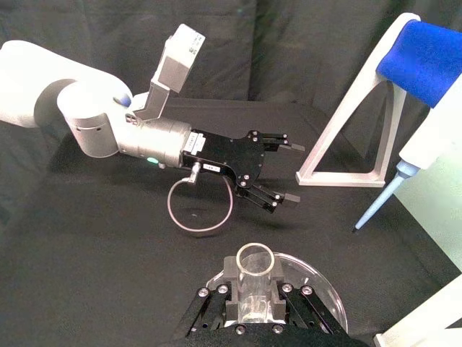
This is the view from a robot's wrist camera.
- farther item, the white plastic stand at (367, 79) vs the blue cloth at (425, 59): the white plastic stand
